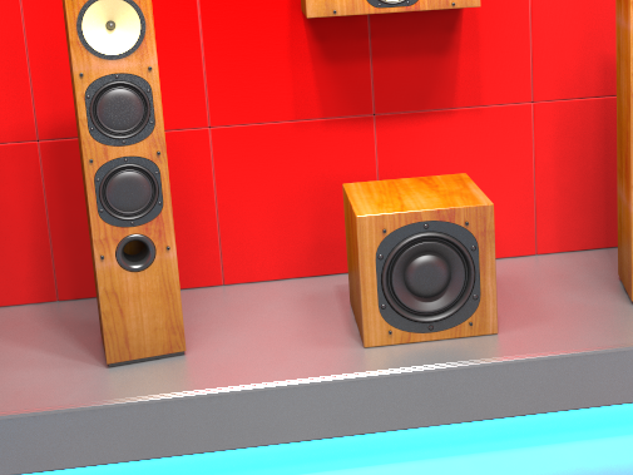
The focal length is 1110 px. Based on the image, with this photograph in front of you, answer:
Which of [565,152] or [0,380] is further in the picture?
[565,152]

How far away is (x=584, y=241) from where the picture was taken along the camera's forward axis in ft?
11.7

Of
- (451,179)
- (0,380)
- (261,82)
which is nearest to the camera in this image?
(0,380)

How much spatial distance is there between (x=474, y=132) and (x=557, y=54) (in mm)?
352

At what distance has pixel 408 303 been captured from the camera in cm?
291

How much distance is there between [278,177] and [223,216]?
0.68 ft

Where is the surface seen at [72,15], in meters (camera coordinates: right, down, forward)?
(-0.58, -0.53, 2.68)

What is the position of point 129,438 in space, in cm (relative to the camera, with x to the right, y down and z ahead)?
(-45, 48, 276)

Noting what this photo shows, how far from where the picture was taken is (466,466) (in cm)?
281

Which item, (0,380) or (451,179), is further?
(451,179)

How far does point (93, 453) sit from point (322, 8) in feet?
4.28

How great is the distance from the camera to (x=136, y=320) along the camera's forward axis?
115 inches

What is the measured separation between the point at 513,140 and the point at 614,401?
0.95 m

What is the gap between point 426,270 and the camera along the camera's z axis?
2.88m

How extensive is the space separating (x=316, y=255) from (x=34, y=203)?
2.82 ft

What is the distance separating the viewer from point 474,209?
2849 millimetres

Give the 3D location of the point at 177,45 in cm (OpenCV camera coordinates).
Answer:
(-41, -57, 328)

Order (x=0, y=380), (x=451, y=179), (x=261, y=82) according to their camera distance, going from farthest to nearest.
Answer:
(x=261, y=82)
(x=451, y=179)
(x=0, y=380)

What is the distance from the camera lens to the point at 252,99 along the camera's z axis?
11.0 ft

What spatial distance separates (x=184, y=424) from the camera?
2760 mm

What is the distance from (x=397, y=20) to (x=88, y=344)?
50.8 inches

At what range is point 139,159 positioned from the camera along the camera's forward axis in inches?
111

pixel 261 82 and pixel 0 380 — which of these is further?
pixel 261 82
